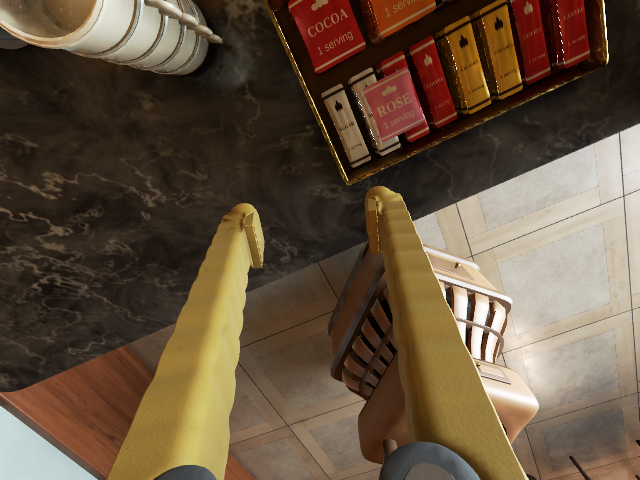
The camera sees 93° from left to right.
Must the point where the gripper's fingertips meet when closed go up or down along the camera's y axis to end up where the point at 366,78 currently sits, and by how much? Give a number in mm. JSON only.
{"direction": "up", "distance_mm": 186}

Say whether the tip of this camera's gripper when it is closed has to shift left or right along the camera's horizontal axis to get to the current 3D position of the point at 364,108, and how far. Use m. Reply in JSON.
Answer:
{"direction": "right", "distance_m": 0.062}

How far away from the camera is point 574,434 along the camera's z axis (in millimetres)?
1879

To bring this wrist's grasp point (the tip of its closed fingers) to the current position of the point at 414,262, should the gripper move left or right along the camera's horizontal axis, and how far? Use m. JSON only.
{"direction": "right", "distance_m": 0.045}

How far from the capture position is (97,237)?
0.505 meters

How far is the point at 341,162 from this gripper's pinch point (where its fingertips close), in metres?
0.246

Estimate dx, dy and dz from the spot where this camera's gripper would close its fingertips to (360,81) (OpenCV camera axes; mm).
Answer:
(55, -183, 140)

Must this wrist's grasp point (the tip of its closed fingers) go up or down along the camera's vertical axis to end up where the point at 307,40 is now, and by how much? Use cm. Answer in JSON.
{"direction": "up", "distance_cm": 21.6}

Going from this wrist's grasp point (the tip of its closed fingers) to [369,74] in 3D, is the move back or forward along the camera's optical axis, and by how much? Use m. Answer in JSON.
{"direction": "forward", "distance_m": 0.138}

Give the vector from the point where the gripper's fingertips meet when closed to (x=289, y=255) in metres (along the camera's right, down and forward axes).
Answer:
(-0.048, 0.041, 0.289)

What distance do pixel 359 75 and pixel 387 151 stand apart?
10.0cm

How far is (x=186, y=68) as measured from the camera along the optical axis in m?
0.370

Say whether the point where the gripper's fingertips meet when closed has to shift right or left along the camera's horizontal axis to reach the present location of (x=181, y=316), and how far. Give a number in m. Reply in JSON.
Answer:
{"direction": "left", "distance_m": 0.047}

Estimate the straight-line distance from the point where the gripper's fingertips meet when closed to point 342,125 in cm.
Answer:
21.9

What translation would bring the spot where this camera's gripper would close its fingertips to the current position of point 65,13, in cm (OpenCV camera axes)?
(-19.7, -16.6, 0.6)

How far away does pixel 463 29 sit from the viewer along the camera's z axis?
353 millimetres

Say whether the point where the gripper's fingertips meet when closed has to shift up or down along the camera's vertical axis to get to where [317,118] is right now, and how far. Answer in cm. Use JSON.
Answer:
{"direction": "up", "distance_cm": 14.2}

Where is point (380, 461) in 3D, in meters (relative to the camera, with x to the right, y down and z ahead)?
(0.165, 0.604, 0.822)
